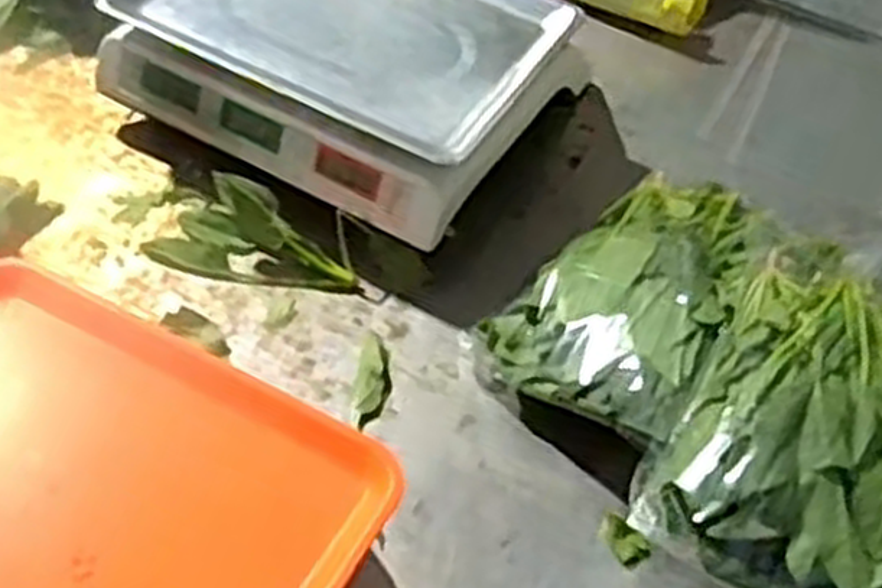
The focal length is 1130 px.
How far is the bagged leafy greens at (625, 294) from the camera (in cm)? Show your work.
Opposite edges: (710, 183), (582, 417)
True span ≈ 19.7 cm
Span in pixels = √((710 − 582)² + (417 − 183)²) = 267 px
Depth = focal length × true span / span in pixels = 1130 × 19.7 / 267 = 83.4 cm
